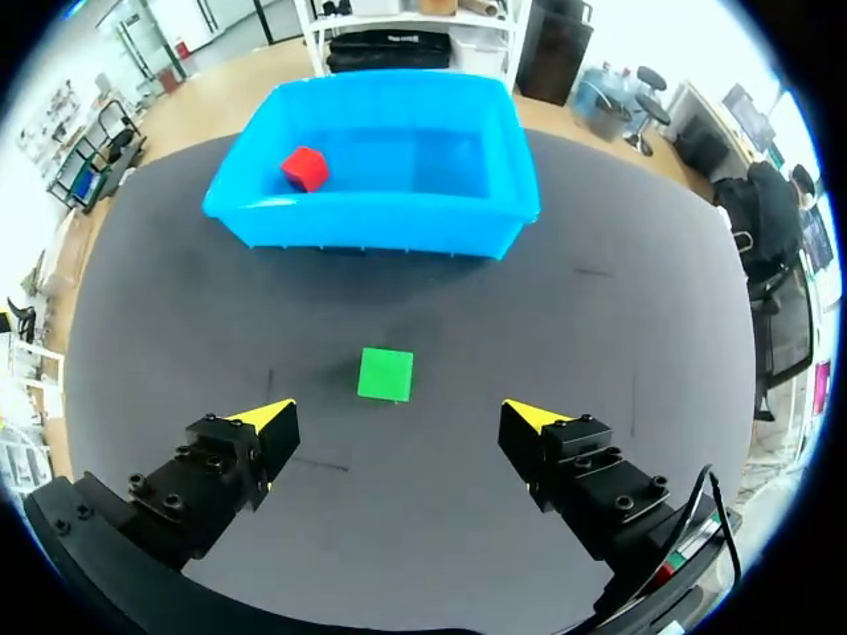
The green cube located at 387,373 measures 3.0cm across.
Depth comparison of the red cube located at 306,168 and the green cube located at 387,373: the farther is the red cube.
Judging by eye, the blue plastic box is 16.9cm from the camera.
